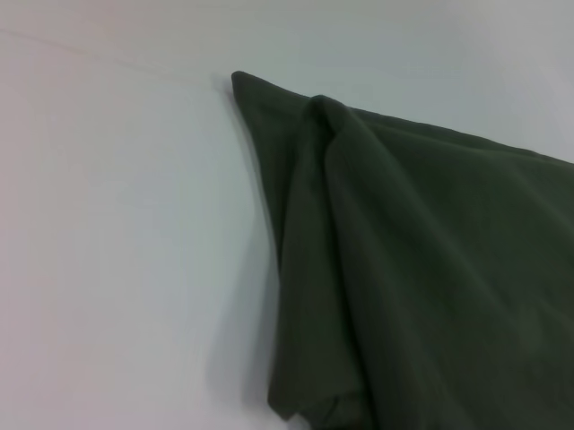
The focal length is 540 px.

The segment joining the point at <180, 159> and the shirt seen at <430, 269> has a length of 133 millimeters.
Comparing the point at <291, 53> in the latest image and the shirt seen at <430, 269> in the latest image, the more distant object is the point at <291, 53> in the latest image.
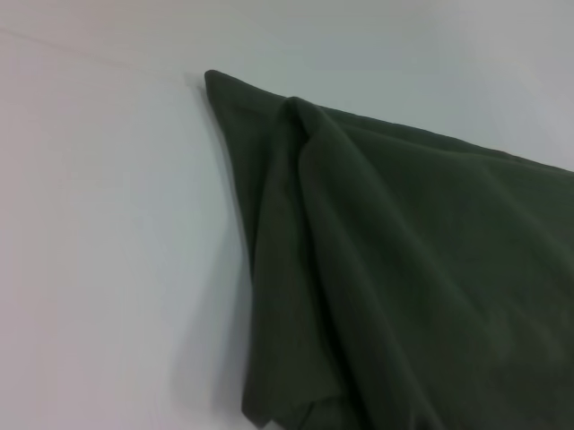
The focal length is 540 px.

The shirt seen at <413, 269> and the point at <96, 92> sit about 179 millimeters from each other.
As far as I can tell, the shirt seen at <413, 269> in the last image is 279 millimeters from the camera.
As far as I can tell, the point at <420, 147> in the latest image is 352 millimeters from the camera.
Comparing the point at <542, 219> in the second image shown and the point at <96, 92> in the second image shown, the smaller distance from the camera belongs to the point at <96, 92> in the second image shown.
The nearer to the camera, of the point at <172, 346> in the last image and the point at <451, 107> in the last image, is the point at <172, 346> in the last image.
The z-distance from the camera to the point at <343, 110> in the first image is 316 millimeters.
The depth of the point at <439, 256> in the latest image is 304 millimeters.
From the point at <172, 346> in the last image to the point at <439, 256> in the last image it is 168 millimeters.
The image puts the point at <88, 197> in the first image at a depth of 219 millimeters.
